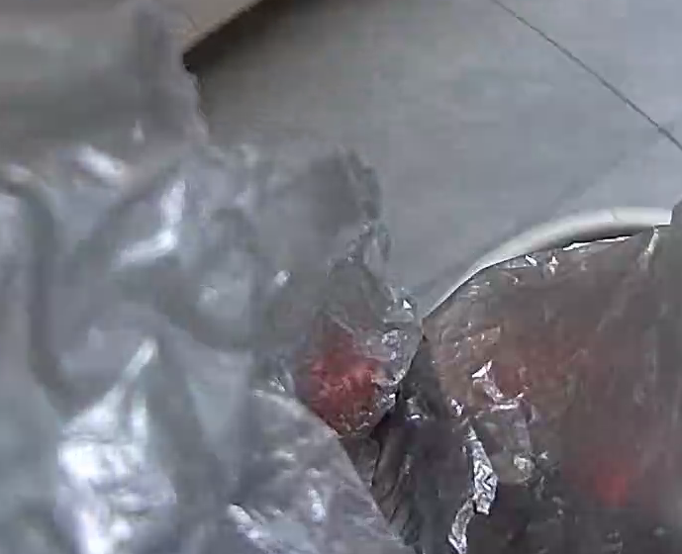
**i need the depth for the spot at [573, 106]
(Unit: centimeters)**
78.3 cm

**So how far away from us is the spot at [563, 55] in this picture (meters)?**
0.847 m

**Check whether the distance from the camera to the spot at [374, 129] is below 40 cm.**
nope

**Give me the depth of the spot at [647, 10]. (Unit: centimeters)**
80.8 cm

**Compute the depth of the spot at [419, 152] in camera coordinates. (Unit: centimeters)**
89.3 cm

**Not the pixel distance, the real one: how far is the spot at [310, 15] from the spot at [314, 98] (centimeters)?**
36.0 cm

